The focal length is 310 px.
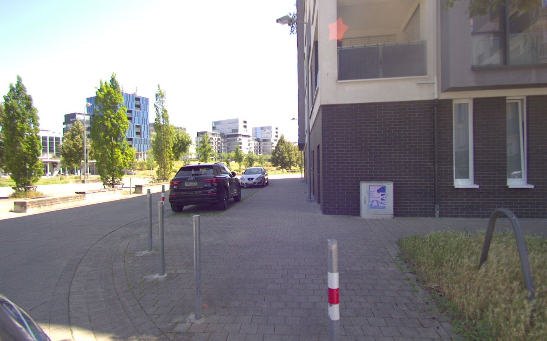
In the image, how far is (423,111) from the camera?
810 cm

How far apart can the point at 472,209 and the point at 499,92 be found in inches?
117

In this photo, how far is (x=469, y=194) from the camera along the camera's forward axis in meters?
7.99

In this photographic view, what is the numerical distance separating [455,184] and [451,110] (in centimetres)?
185

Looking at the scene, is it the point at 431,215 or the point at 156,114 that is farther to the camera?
the point at 156,114

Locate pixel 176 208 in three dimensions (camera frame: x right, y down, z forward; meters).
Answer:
(-3.01, 1.13, 9.44)

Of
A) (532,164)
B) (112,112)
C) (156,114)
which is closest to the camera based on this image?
(532,164)

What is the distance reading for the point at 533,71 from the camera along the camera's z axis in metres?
7.28

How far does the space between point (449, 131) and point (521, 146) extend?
6.18ft

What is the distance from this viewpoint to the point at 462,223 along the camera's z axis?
7352 mm

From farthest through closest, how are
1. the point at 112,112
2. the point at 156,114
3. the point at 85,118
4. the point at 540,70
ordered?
the point at 85,118
the point at 156,114
the point at 112,112
the point at 540,70

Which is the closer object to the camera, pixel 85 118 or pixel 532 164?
pixel 532 164

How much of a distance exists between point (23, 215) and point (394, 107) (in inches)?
487

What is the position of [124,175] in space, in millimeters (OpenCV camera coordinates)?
(-9039, 283, 18391)

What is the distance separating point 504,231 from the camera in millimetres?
6351

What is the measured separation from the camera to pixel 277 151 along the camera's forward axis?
6394cm

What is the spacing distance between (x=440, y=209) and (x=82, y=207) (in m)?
13.4

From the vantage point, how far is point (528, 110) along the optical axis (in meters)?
7.88

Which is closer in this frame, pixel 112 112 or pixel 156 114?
pixel 112 112

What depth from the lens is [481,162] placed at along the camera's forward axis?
793 centimetres

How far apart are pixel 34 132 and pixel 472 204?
21.8 m

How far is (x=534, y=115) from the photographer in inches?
305

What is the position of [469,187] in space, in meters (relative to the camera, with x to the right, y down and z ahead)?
(4.93, 0.41, 7.86)
